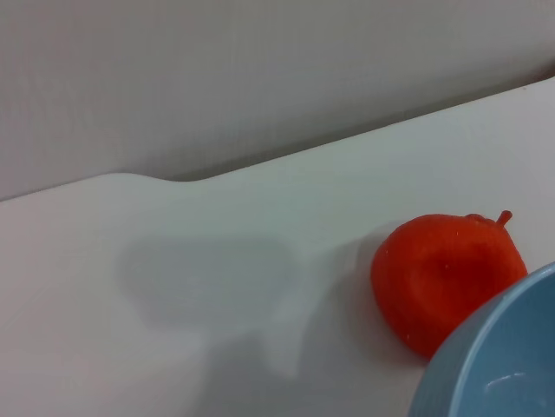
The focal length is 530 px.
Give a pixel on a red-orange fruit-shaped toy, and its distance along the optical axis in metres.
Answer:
[447, 274], 0.279 metres

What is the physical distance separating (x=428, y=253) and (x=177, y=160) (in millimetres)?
175

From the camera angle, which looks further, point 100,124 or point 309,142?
point 309,142

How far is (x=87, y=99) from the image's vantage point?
28.2 centimetres

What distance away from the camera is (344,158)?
1.207ft

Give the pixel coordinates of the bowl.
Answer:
(494, 356)

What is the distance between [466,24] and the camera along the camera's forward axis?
364 mm

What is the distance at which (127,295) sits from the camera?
11.97 inches

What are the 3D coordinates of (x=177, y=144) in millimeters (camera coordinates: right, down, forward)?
(-61, -43, 343)

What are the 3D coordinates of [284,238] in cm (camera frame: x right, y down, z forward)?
(0.8, 1.7, 33.2)

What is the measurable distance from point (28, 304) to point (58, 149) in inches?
3.48

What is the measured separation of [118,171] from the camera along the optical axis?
34.4 cm

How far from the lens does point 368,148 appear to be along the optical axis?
1.227 ft

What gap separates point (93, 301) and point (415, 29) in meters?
0.26

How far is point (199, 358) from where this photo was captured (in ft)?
0.95

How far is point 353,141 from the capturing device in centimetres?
37.6

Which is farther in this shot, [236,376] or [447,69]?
[447,69]

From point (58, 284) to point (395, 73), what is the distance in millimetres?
262

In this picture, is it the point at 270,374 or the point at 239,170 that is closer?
the point at 270,374
